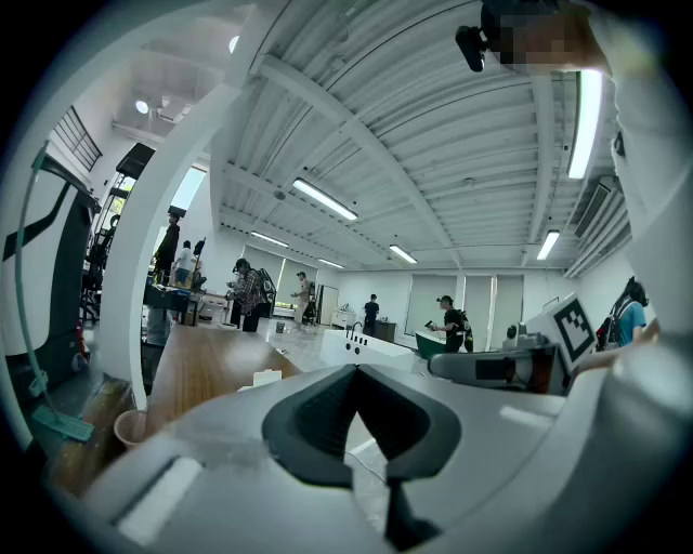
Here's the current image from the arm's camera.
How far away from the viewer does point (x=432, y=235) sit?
~10.8 feet
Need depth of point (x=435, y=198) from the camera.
~7.3 feet
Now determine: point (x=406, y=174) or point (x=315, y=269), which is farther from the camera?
point (x=315, y=269)
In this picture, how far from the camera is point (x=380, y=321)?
~15.6 feet
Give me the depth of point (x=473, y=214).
~7.5 feet
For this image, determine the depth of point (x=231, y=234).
~15.8 feet
